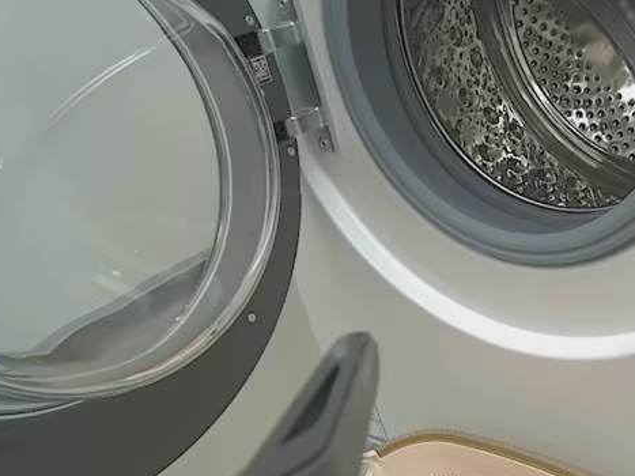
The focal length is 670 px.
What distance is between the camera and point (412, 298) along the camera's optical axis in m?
0.63

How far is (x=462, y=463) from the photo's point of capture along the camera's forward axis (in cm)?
59.6

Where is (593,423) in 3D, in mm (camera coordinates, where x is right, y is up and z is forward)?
(236, -159, 534)

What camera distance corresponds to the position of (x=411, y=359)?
0.68 metres

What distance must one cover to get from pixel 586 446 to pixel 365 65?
1.254 feet

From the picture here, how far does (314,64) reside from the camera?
625 millimetres

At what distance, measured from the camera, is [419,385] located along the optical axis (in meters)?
0.69

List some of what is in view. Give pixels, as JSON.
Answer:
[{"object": "steel drum", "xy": [550, 36]}]

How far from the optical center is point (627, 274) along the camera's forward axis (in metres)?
0.47

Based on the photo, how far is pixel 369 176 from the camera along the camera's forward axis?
2.082 ft

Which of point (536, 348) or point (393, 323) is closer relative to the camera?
point (536, 348)

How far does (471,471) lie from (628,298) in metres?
0.23

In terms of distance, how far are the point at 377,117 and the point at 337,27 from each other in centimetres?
7.7

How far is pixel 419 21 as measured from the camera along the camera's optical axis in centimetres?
58.4

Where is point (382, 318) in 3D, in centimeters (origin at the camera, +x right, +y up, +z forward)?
(6.4, -8.1, 68.3)

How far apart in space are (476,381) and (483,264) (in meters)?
0.12
